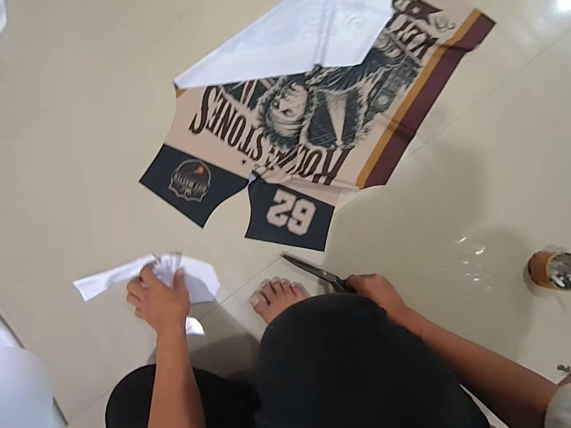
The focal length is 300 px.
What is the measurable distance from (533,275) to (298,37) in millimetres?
772

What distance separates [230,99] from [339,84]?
0.262 m

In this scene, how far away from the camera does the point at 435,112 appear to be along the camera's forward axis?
70.9cm

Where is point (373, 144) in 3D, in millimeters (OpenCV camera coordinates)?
(206, -162, 694)

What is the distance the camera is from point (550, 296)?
677 millimetres

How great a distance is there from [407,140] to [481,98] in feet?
0.689

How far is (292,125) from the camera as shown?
697 millimetres

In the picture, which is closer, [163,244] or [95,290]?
[95,290]

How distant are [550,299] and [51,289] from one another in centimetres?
115.3

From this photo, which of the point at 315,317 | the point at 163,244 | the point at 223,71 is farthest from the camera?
the point at 163,244

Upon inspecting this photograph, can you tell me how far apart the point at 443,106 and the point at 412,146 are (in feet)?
0.426

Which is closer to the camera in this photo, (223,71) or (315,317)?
(315,317)

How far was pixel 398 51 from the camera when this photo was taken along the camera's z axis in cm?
71.2

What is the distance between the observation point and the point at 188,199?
678 mm

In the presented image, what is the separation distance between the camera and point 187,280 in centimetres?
64.6

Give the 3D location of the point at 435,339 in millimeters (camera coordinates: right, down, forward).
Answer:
(251, 210, 498)

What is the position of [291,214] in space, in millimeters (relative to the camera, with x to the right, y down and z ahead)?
(13, 1, 681)

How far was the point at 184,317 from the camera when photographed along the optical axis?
560 millimetres

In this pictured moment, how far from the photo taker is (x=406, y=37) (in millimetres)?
702

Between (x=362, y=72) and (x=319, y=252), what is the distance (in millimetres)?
440

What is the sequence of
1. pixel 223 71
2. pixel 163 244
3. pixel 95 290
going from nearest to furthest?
pixel 95 290 → pixel 223 71 → pixel 163 244

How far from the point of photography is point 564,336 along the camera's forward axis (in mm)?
668

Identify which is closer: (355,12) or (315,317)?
(315,317)
